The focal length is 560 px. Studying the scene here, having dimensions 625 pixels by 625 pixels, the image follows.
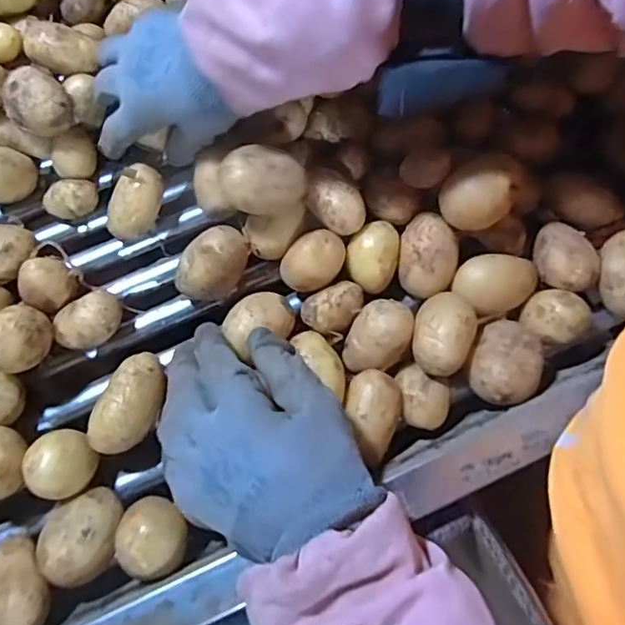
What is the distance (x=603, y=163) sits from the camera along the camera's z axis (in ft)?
1.367

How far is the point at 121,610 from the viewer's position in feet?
1.088

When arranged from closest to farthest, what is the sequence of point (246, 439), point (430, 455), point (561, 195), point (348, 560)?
point (348, 560) < point (246, 439) < point (430, 455) < point (561, 195)

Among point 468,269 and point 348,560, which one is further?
point 468,269

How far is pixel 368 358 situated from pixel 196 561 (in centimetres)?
15.3

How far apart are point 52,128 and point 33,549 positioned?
26.6cm

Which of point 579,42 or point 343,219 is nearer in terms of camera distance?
point 579,42

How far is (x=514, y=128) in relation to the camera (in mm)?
405

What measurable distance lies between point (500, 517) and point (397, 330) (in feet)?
0.691

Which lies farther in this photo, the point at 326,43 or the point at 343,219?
the point at 343,219

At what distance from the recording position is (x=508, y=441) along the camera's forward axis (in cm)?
35.4

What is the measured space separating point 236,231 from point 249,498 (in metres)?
0.165

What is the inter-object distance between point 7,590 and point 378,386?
0.240m

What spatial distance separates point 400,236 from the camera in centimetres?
39.7

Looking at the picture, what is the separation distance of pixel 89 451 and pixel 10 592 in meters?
0.078

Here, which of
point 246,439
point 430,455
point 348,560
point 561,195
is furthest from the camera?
point 561,195

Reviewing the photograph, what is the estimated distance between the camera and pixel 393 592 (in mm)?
273

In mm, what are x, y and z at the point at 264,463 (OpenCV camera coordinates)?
(-25, 70, 294)

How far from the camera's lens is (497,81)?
0.973 ft

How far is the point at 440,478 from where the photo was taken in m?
0.347

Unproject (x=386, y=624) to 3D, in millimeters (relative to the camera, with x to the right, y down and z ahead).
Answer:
(29, 125, 269)

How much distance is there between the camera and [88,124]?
1.311 ft

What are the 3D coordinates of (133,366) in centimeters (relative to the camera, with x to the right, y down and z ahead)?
(-11.6, 3.1, 36.7)
